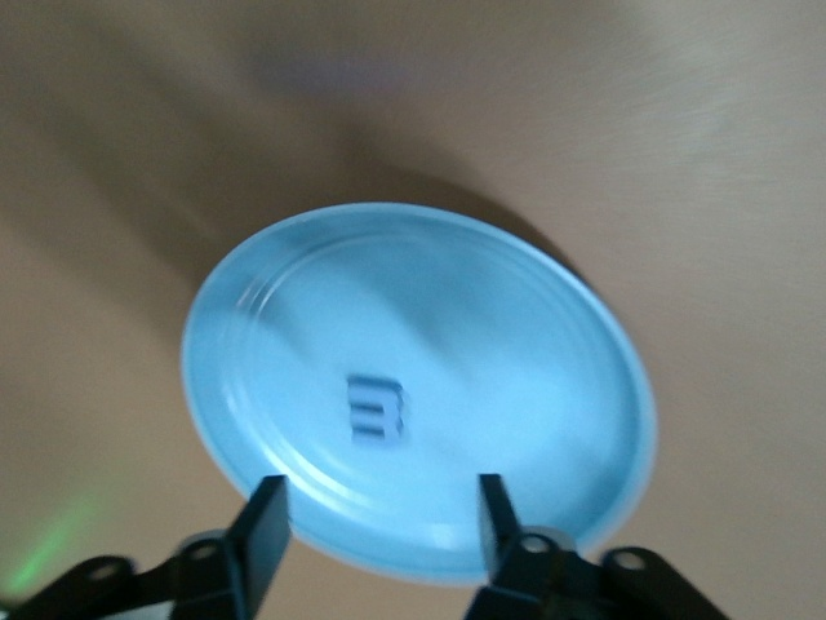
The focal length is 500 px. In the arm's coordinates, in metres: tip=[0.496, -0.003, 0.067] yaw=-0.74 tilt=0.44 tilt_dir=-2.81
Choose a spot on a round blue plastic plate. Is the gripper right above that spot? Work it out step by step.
Round blue plastic plate: at (385, 354)
Where the gripper would land: (421, 379)
Error right in the picture: about -0.016 m
Error up in the picture: about 0.011 m
Picture right, in the arm's axes = (cos(yaw), sin(yaw)) = (cos(-0.74), sin(-0.74)) = (0.738, -0.674)
Picture up, in the arm's axes = (-sin(yaw), cos(yaw)) = (0.674, 0.738)
Move = error right * picture right + error up * picture up = -0.016 * (0.738, -0.674) + 0.011 * (0.674, 0.738) = (-0.004, 0.019) m
Goal = tip + move = (0.496, -0.003) + (-0.004, 0.019) = (0.492, 0.016) m
Distance to move = sqrt((-0.004)^2 + 0.019^2) = 0.019 m
Lined up (within 0.02 m)? 0.019 < 0.02, so yes
